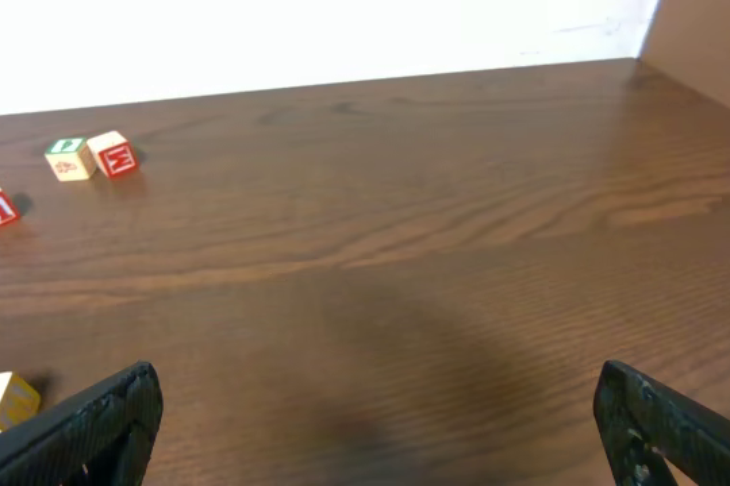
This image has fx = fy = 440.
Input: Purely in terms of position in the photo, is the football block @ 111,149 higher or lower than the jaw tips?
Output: Higher.
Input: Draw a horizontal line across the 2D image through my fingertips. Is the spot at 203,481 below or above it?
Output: Below.
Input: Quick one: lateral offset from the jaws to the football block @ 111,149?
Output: Left: 9.6 inches.
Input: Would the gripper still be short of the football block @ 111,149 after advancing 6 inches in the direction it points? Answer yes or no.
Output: Yes.
